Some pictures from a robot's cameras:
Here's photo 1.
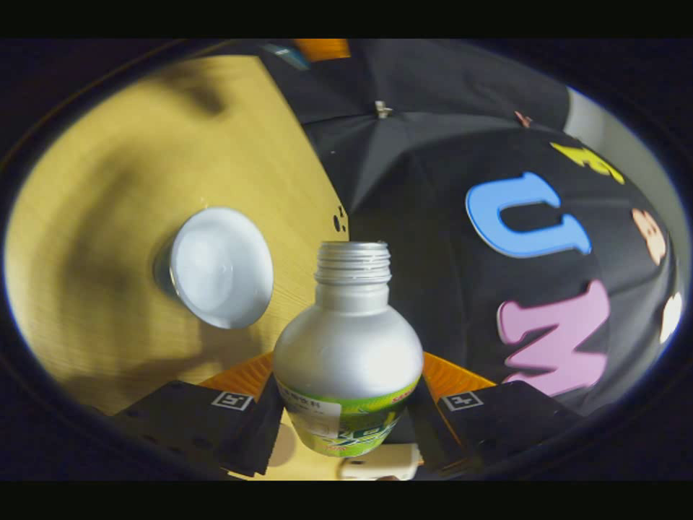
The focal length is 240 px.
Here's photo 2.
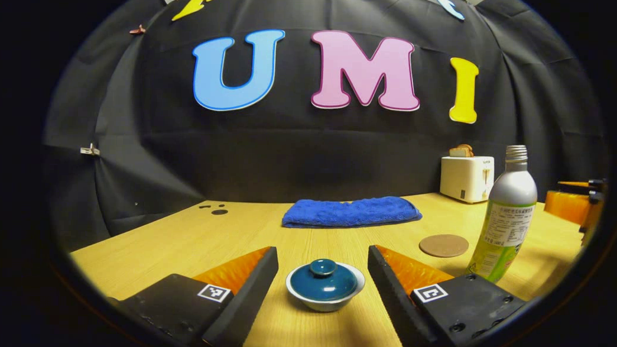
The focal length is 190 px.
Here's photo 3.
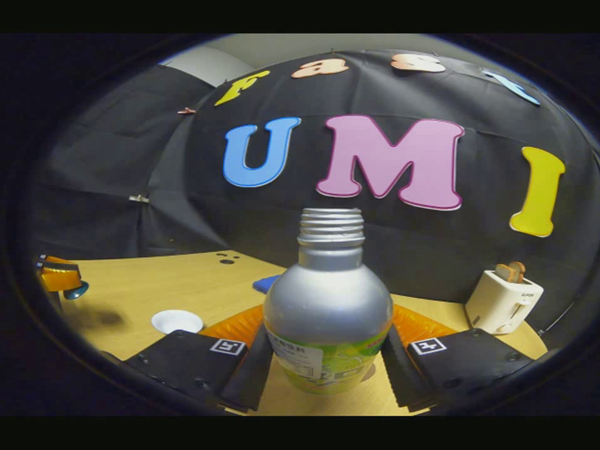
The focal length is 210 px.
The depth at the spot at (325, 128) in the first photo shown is 33.8 inches.
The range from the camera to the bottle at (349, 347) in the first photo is 3.3 inches.
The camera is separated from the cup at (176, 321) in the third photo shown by 11.1 inches.
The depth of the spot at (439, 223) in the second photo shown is 14.1 inches.
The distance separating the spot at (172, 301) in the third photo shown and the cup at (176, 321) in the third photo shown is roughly 3.9 inches.
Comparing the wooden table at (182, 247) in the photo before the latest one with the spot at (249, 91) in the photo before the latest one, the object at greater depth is the spot at (249, 91) in the photo before the latest one.
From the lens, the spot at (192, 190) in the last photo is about 30.7 inches away.
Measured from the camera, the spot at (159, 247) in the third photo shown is 32.3 inches away.
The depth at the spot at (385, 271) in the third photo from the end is 3.7 inches.
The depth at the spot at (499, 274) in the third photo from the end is 23.4 inches.
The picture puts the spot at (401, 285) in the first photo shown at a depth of 28.4 inches.
